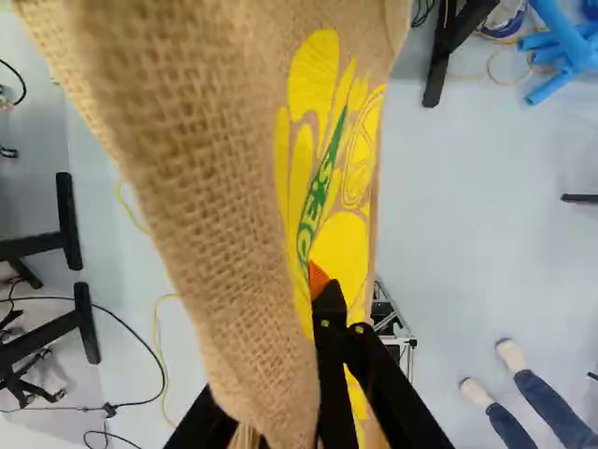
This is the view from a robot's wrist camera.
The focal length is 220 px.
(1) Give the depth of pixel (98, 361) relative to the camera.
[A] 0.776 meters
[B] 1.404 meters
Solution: [B] 1.404 meters
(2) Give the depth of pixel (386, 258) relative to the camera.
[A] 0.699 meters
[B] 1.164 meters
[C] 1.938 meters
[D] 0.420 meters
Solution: [B] 1.164 meters
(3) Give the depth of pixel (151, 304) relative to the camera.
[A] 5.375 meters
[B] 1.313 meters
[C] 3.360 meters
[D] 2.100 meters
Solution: [B] 1.313 meters
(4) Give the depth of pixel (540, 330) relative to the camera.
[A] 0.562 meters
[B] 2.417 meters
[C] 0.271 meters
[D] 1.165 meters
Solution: [D] 1.165 meters
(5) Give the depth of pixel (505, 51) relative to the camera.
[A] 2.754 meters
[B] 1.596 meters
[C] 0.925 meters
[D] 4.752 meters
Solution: [C] 0.925 meters
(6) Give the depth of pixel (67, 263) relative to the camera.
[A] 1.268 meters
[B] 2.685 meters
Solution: [A] 1.268 meters
